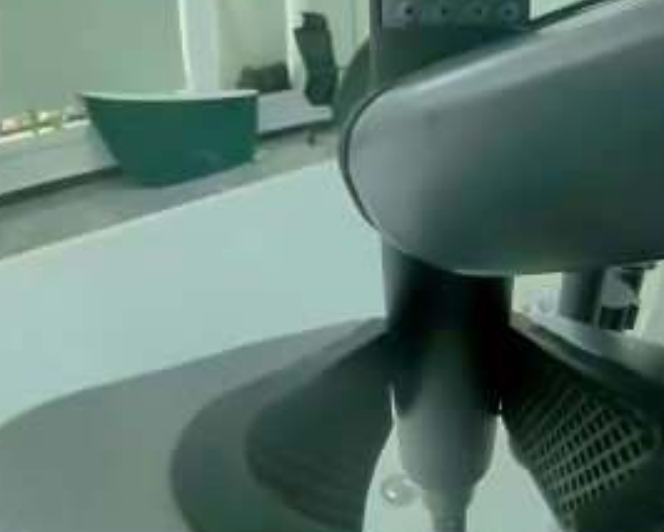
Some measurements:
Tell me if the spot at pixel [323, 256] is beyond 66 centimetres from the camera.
yes
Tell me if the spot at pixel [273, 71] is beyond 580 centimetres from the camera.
no
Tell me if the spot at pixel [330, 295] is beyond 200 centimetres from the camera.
no
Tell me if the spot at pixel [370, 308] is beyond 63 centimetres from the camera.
yes
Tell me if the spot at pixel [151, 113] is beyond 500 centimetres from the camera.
no
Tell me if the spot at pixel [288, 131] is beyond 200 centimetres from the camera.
yes
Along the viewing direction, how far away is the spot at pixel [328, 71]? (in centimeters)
Maybe 313 centimetres.
